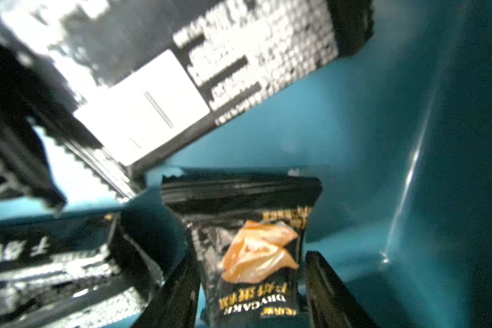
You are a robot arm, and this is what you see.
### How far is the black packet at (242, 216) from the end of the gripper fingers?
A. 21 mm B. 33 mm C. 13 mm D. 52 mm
B

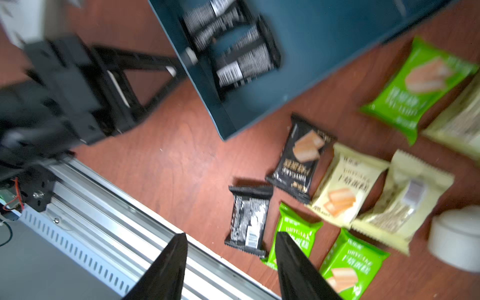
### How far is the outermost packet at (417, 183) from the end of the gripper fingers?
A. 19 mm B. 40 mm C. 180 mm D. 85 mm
C

